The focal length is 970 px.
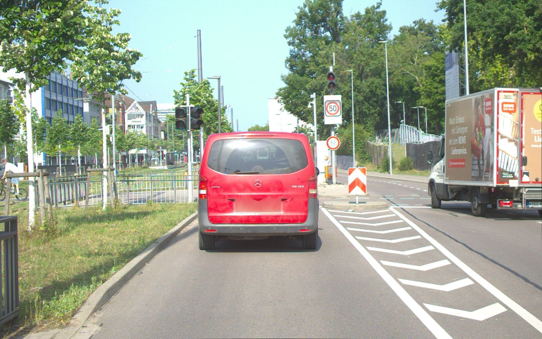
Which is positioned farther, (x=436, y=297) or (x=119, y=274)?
(x=119, y=274)

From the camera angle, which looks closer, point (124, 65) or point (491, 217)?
point (491, 217)

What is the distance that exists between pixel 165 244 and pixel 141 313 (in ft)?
19.2

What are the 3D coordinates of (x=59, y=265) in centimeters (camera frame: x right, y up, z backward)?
(-276, -130, -1270)

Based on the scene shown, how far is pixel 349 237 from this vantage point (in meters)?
17.5

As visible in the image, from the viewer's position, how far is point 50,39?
16.7m

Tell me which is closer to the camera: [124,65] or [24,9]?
[24,9]

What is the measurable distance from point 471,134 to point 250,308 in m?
15.8

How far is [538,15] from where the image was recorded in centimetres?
5454

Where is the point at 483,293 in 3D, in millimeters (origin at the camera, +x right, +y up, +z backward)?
(2311, -1362, -10402)

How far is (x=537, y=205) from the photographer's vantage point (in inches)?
874

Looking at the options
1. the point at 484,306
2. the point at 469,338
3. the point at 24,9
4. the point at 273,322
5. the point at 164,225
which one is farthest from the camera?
the point at 164,225

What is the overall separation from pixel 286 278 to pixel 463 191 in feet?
49.9

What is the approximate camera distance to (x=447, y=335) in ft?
26.6

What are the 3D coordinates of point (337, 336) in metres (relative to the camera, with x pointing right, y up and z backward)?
(0.56, -1.40, -8.01)

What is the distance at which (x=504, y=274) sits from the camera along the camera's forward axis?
12.1m

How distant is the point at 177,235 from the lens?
55.5ft

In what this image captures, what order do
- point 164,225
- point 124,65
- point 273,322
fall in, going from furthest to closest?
point 124,65, point 164,225, point 273,322

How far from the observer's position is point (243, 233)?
14114 mm

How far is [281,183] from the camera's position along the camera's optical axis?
14.1 metres

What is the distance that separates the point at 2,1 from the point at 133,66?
9.18m

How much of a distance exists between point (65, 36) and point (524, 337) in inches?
443

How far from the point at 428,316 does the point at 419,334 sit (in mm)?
894
